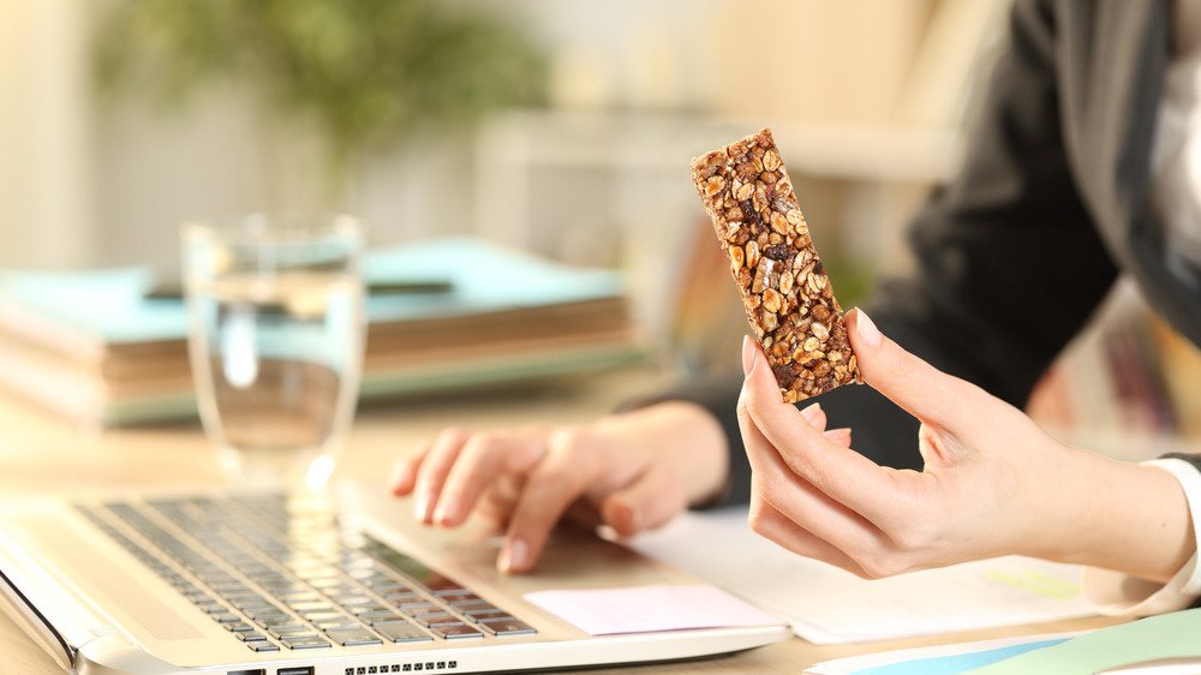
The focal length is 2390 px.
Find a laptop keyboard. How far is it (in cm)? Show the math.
Location: (298, 574)
Endpoints: (82, 509), (532, 632)
Span in the image = √((532 − 82)² + (632 − 509)²) = 467 px
True span ≈ 18.6 cm
Depth = focal length × true span / span in the image = 2390 × 18.6 / 467 = 95.2 cm
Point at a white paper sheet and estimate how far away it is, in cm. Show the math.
Location: (858, 597)
Endpoints: (627, 543), (1092, 611)
Span in the image = √((1092 − 627)² + (611 − 543)²) = 470 px
True span ≈ 19.5 cm
Depth = focal length × true span / span in the image = 2390 × 19.5 / 470 = 99.2 cm
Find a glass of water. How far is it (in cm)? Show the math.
Location: (275, 342)
Endpoints: (270, 217), (280, 487)
Span in the image = √((280 − 270)² + (487 − 217)²) = 270 px
True span ≈ 13.3 cm
Depth = focal length × true span / span in the image = 2390 × 13.3 / 270 = 117.7 cm
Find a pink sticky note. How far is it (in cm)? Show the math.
Location: (649, 608)
Endpoints: (524, 596), (781, 620)
Span in the image = √((781 − 524)² + (620 − 596)²) = 258 px
True span ≈ 9.9 cm
Depth = focal length × true span / span in the image = 2390 × 9.9 / 258 = 91.7 cm
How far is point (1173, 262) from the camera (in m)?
1.199
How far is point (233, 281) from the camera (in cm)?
117.2
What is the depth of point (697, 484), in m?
1.106
